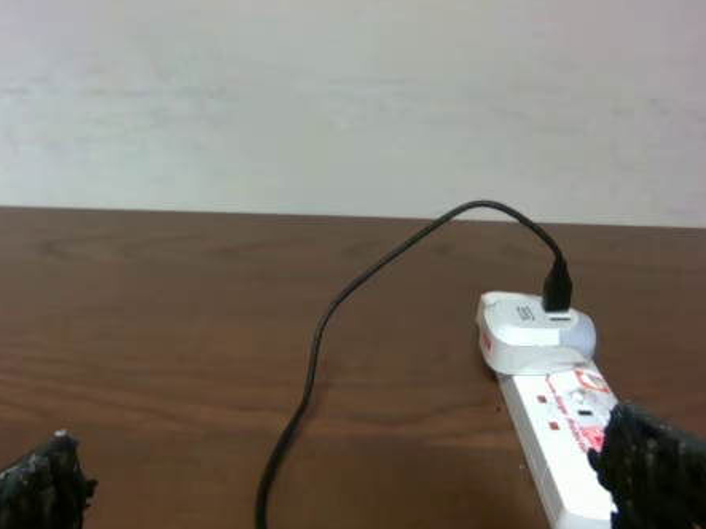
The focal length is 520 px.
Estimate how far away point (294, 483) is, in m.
0.291
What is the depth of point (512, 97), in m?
0.543
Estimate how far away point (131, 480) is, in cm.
29.2
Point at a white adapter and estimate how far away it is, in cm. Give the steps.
Pixel: (539, 344)
Opposite edges: (517, 430), (616, 400)
Span in pixels = √((616 - 517)² + (430 - 400)²) = 103 px
Physical span ≈ 6.3 cm
Distance from the camera = focal length × physical span / span in pixels = 520 × 6.3 / 103 = 31.8 cm
